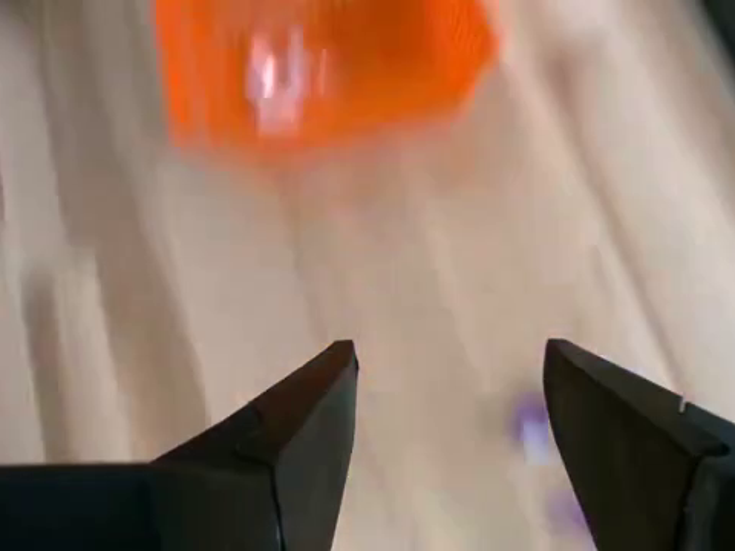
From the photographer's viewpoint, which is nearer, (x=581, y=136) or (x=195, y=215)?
(x=581, y=136)

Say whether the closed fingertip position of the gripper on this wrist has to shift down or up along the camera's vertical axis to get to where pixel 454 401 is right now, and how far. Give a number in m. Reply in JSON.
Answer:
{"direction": "down", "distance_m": 0.042}

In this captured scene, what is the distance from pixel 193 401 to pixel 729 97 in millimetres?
318

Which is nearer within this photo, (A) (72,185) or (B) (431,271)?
(B) (431,271)

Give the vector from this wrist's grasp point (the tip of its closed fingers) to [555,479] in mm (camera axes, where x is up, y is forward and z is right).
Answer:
(-76, 114, 67)

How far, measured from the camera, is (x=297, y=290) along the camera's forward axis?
25.9cm

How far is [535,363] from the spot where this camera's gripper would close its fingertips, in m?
0.141

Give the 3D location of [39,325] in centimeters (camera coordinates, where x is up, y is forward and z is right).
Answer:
(-2.6, 27.8, -17.4)

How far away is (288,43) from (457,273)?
0.165 metres

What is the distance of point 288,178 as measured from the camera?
272mm

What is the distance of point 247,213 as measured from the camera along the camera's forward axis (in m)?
0.272

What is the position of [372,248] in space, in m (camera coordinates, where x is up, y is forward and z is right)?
(0.014, 0.257, 0.003)

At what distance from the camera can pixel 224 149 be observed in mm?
282

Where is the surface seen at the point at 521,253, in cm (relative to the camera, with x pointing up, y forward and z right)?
(1.1, 24.5, 7.8)

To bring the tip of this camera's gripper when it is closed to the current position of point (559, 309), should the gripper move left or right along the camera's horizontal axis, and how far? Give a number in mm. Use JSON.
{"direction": "right", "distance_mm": 74}

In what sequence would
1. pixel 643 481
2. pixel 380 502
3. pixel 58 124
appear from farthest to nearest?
pixel 58 124 > pixel 380 502 > pixel 643 481

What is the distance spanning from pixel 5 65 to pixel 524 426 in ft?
1.192

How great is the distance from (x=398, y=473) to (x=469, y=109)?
0.190 meters

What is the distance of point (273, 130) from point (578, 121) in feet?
0.534

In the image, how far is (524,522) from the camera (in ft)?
0.723

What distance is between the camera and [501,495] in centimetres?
22.4

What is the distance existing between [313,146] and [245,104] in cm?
4.4

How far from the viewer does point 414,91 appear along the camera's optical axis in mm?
236

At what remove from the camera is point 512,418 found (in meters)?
0.230

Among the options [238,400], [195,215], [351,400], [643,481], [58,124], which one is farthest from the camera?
[58,124]

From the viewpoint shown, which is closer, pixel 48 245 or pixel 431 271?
pixel 431 271

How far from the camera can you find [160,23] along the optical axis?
0.763 ft
